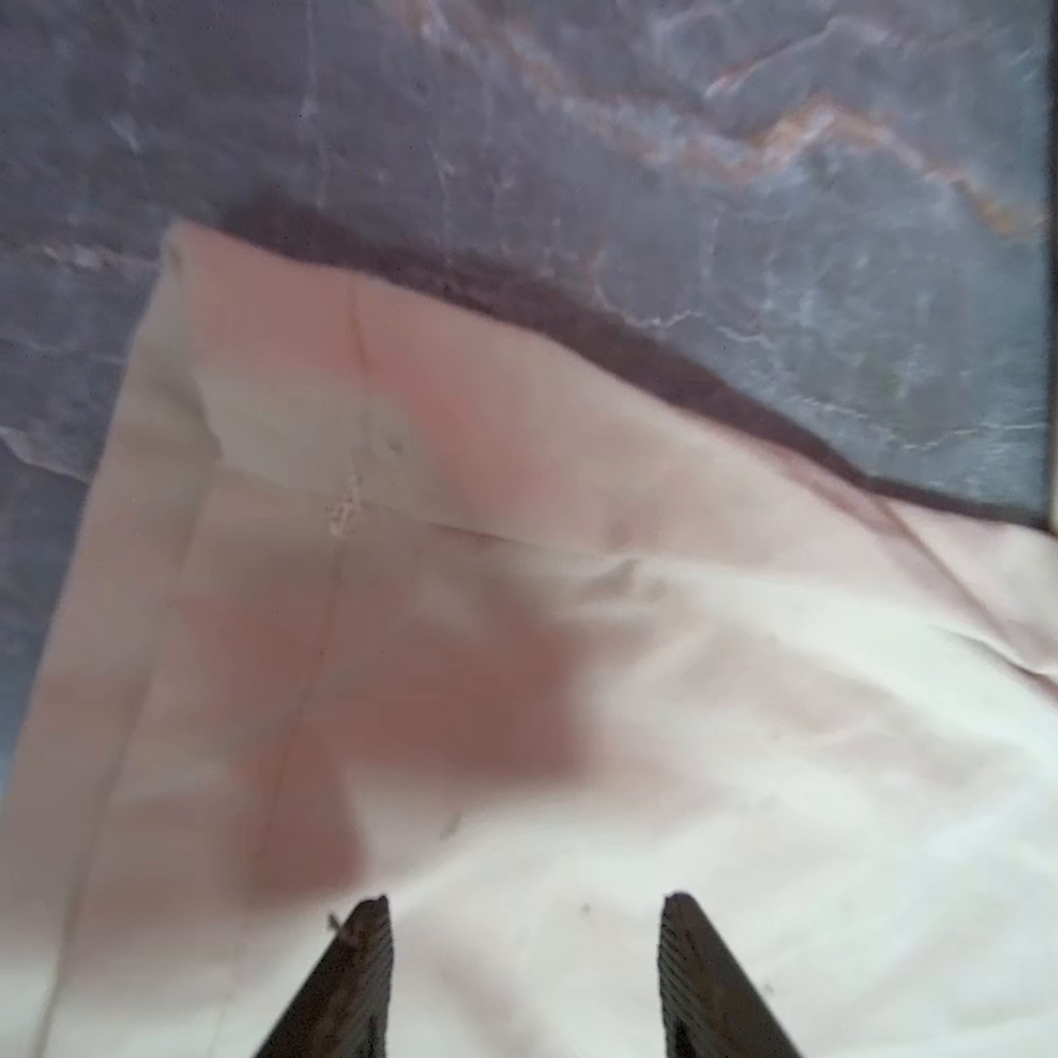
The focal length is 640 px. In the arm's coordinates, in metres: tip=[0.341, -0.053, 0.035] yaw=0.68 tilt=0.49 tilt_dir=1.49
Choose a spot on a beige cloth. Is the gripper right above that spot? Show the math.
Beige cloth: pixel (489, 648)
Going straight down, the gripper lands at: (468, 845)
Offset right in the image ~ 0.005 m
Offset up in the image ~ 0.035 m
Image right, in the arm's axes = (cos(yaw), sin(yaw)) = (cos(0.68), sin(0.68)) = (0.778, 0.629)
Image up, in the arm's axes = (-sin(yaw), cos(yaw)) = (-0.629, 0.778)
Move = offset right * image right + offset up * image up = 0.005 * (0.778, 0.629) + 0.035 * (-0.629, 0.778) = (-0.018, 0.030) m
New position = tip + move = (0.341, -0.053) + (-0.018, 0.030) = (0.323, -0.023) m
Length of the move = sqrt((-0.018)**2 + 0.030**2) = 0.035 m
Lined up (within 0.02 m)? 0.035 >= 0.02, so no
